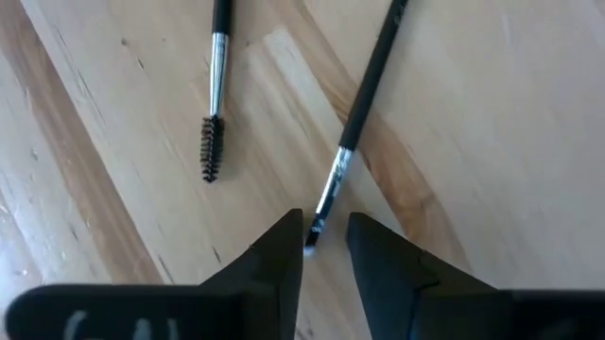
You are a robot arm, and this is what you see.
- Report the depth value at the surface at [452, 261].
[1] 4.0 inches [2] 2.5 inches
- 1
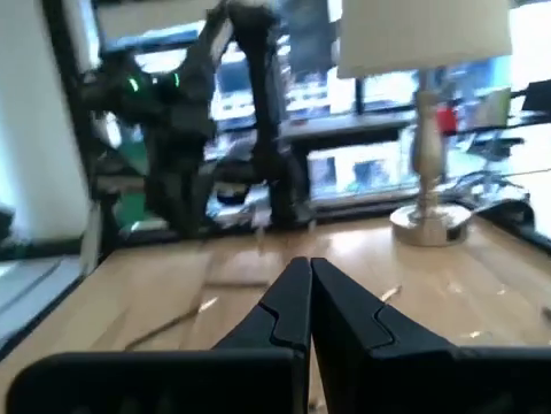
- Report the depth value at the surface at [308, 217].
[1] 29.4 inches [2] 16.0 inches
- 1
